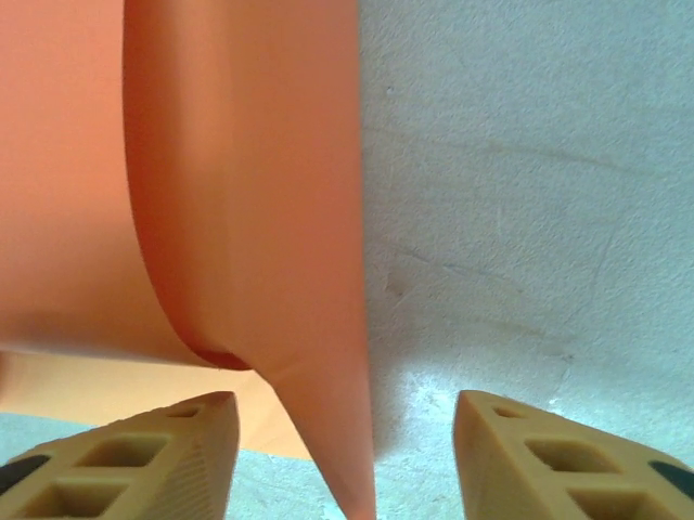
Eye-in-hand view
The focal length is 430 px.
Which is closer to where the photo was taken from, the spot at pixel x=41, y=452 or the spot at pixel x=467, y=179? The spot at pixel x=41, y=452 is closer to the camera.
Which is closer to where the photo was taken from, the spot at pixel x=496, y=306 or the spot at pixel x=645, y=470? The spot at pixel x=645, y=470 is closer to the camera.
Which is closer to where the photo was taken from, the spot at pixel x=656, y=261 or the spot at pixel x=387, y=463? The spot at pixel x=656, y=261 is closer to the camera.
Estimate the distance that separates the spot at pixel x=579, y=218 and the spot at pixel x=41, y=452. approx 4.6 in
